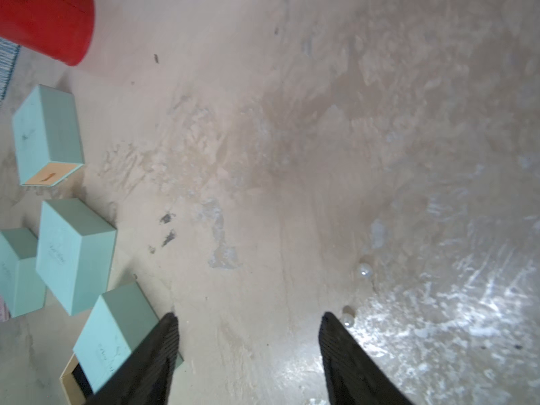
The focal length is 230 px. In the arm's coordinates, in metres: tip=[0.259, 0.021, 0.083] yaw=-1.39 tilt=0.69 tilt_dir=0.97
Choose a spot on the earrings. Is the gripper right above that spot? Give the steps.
Earrings: at (363, 270)
Going straight down, the gripper lands at: (301, 281)
Error right in the image ≈ 0.039 m
Error up in the image ≈ 0.012 m
Image right, in the arm's axes = (cos(yaw), sin(yaw)) = (cos(-1.39), sin(-1.39)) = (0.180, -0.984)
Image up, in the arm's axes = (-sin(yaw), cos(yaw)) = (0.984, 0.180)
Move = error right × image right + error up × image up = 0.039 × (0.180, -0.984) + 0.012 × (0.984, 0.180) = (0.019, -0.036) m
New position = tip + move = (0.259, 0.021) + (0.019, -0.036) = (0.278, -0.015) m
Distance to move = √(0.019² + (-0.036)²) = 0.041 m
Lined up (within 0.02 m)? 0.041 ≥ 0.02, so no
